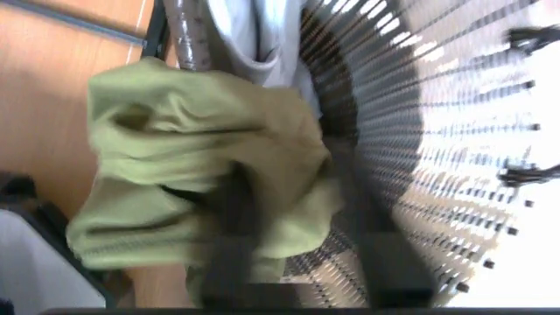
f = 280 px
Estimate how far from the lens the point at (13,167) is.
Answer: About 492 mm from the camera.
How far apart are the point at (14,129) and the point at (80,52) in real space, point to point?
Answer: 174 mm
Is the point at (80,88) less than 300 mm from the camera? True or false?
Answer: False.
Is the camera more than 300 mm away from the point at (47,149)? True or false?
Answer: True.
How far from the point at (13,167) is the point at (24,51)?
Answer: Roughly 202 mm in a straight line.
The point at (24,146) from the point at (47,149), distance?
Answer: Close to 35 mm.
